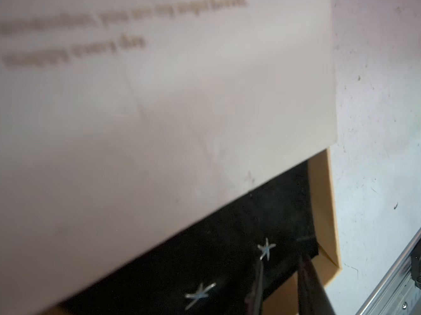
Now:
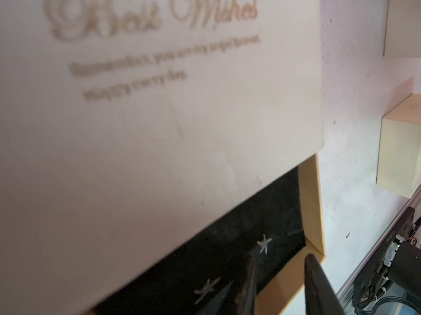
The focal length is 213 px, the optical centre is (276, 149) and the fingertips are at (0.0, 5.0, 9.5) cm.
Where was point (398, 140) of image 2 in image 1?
out of view
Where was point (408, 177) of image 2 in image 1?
out of view
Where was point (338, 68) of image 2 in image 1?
[354, 8]
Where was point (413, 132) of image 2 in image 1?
out of view
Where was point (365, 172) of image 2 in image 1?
[409, 132]
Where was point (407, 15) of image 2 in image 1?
out of view
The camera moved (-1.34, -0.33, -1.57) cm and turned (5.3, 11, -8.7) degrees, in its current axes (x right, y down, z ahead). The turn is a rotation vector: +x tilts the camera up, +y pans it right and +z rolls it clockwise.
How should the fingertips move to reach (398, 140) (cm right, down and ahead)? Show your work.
In image 1: out of view, so can't triangulate
Estimated depth ≈ 20.7 cm
Right of the camera = (x − centre x) × depth / focal length = (398 − 276) × 20.7 / 213 = 11.9 cm
Down from the camera = (y − centre y) × depth / focal length = (140 − 149) × 20.7 / 213 = -0.9 cm
Offset = (right, down, depth) − fingertips = (11.9, -0.9, 20.7) − (0.0, 5.0, 9.5) = (11.9, -5.9, 11.2) cm
Is that point where the fingertips would close? no
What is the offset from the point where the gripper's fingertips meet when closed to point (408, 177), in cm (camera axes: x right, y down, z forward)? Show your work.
In image 1: out of view, so can't triangulate
Estimated depth ≈ 21.5 cm
Right of the camera = (x − centre x) × depth / focal length = (408 − 276) × 21.5 / 213 = 13.3 cm
Down from the camera = (y − centre y) × depth / focal length = (177 − 149) × 21.5 / 213 = 2.8 cm
Offset = (right, down, depth) − fingertips = (13.3, 2.8, 21.5) − (0.0, 5.0, 9.5) = (13.3, -2.2, 12.0) cm
Is that point where the fingertips would close? no
